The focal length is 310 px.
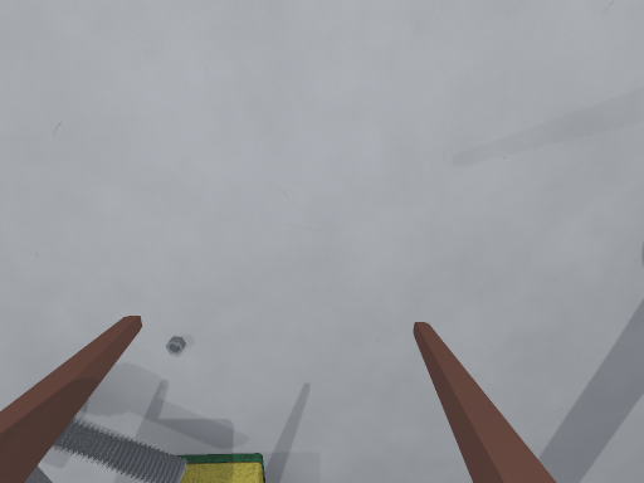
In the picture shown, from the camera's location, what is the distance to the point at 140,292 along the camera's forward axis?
18.8 cm

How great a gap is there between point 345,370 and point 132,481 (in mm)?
205

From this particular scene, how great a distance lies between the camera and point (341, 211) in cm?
17.2

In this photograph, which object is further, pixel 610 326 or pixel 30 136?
pixel 610 326

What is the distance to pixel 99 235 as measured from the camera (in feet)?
0.567

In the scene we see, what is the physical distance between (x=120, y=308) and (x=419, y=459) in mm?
254

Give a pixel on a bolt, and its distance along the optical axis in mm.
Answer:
(121,454), 203 mm

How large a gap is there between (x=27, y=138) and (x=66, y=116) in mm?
24

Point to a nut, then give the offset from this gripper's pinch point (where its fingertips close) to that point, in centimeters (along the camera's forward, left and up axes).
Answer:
(174,347), offset (10.5, 8.2, -4.3)

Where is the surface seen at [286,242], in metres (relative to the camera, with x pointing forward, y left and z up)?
(0.178, 0.020, 0.000)

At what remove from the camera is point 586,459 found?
26.4 cm

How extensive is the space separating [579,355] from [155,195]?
29.1cm

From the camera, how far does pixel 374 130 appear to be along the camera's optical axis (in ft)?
0.511

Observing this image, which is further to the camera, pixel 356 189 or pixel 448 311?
pixel 448 311

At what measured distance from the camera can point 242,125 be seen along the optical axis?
153 millimetres

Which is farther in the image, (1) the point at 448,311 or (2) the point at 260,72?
(1) the point at 448,311

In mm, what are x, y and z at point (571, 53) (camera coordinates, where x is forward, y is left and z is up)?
(145, -116, 87)

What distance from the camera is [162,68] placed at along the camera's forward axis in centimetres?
14.3

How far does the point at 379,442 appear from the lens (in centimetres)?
24.7
